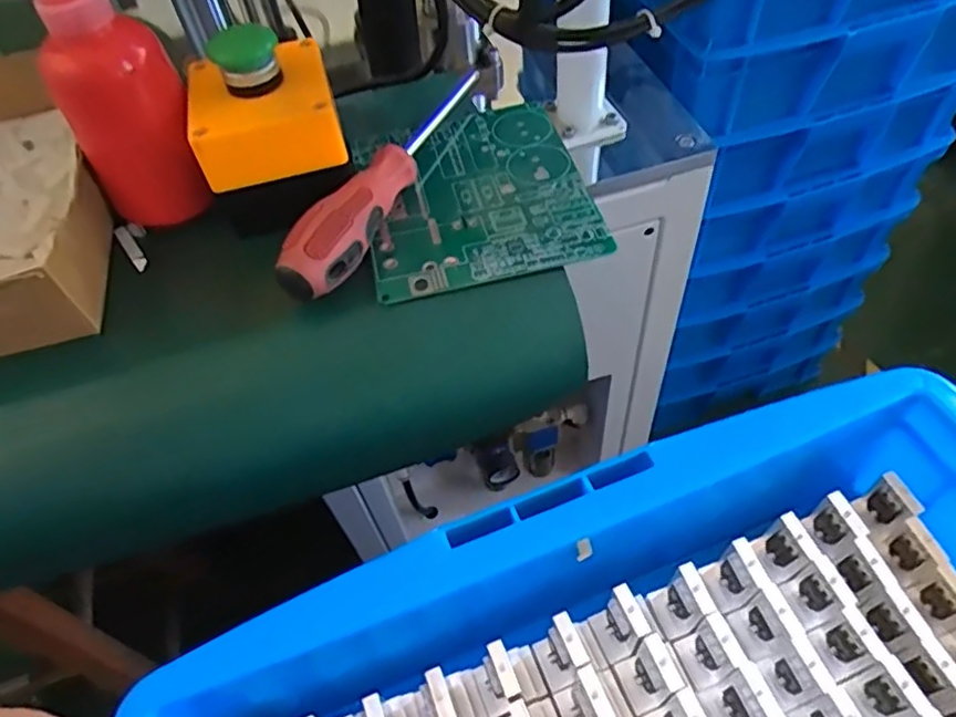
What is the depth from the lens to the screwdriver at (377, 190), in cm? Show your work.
Edge pixels: (473, 68), (291, 295)
Actual size across the view ≈ 15.9 cm
Apparent size = √((473 − 291)² + (295 − 68)²) = 291 px
Focal length ≈ 670 px
Distance = focal length × actual size ÷ apparent size = 670 × 15.9 ÷ 291 = 36.6 cm
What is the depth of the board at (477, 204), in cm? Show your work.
Edge pixels: (369, 256), (596, 204)
Actual size across the view ≈ 13.0 cm
Apparent size = √((596 − 369)² + (256 − 204)²) = 233 px
Distance = focal length × actual size ÷ apparent size = 670 × 13.0 ÷ 233 = 37.4 cm
